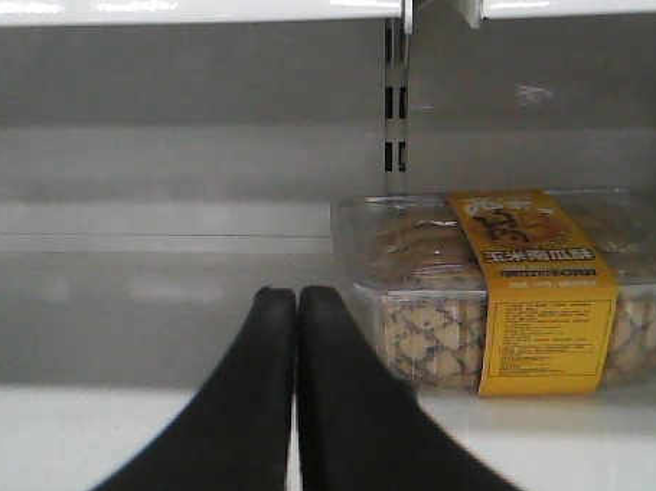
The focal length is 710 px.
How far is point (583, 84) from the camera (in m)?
0.583
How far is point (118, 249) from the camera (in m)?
0.690
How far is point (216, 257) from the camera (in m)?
0.670
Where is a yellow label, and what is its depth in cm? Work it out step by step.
Location: (552, 288)
Edges: (489, 297), (613, 278)
Apparent span = sqrt((613 - 489)^2 + (297 - 278)^2) = 125 px
Actual span ≈ 7.2 cm
Depth = focal length * actual span / apparent span = 710 * 7.2 / 125 = 40.9 cm
